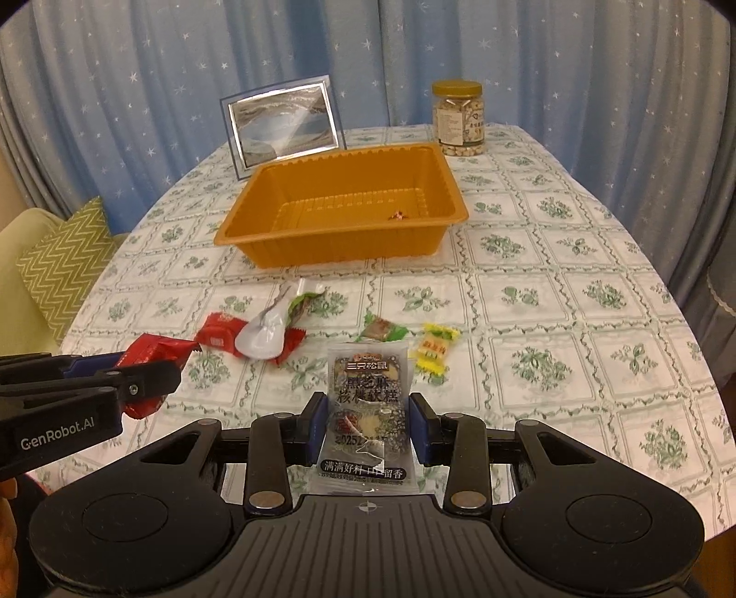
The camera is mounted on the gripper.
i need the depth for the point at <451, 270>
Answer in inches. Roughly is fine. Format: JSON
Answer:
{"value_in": 14}
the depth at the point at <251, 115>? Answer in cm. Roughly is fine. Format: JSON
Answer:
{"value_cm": 53}
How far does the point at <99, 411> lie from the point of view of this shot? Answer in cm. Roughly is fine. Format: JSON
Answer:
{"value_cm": 10}
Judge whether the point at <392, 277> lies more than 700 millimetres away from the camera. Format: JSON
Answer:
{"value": false}
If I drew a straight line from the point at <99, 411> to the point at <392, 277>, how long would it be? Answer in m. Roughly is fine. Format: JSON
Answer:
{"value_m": 0.30}
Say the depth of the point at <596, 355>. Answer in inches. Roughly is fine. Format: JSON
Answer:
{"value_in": 10}
